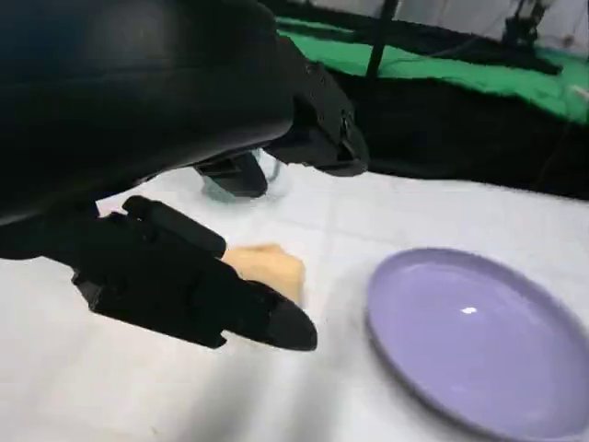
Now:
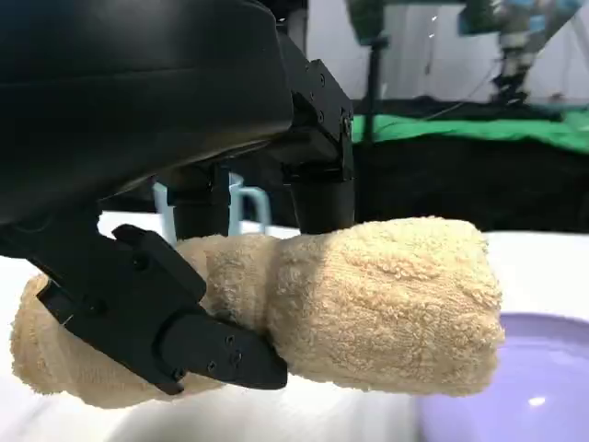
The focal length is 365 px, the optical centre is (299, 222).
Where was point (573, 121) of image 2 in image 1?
[567, 75]
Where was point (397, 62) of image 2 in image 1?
out of view
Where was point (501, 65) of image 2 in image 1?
[518, 3]
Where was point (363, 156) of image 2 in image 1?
[366, 91]
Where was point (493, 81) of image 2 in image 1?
[507, 21]
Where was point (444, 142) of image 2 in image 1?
[440, 88]
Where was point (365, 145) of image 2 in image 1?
[369, 80]
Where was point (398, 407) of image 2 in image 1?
[356, 300]
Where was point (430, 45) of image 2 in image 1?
out of view
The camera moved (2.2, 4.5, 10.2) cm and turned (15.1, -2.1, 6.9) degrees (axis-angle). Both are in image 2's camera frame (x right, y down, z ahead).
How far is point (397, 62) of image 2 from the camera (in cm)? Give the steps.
In image 1: out of view, so can't triangulate
Depth by eye: about 133.3 cm
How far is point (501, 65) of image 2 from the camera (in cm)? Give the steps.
In image 1: (518, 3)
Lens distortion: small
Without the rotation = (518, 3) rotated by (-15.1, 2.1, -6.9) degrees = (489, 93)
Disparity in y = 93 - 65 = 28 px
Pixels from centre = 93 - 222 = -129 px
Depth = (focal length * move down - pixels from centre * move ahead) / disparity = (365 * 4.5 - (-129) * 10.2) / 28 = (1642.5 - (-1315.8)) / 28 = 2958.3 / 28 = 105.7 cm
